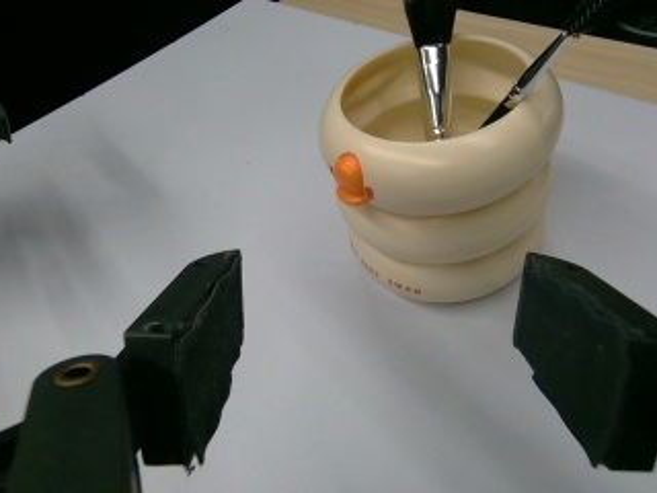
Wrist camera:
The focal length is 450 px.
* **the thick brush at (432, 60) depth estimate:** 7.9 inches.
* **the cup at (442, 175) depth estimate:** 6.4 inches.
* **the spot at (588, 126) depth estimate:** 11.3 inches.
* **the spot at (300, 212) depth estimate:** 11.9 inches.
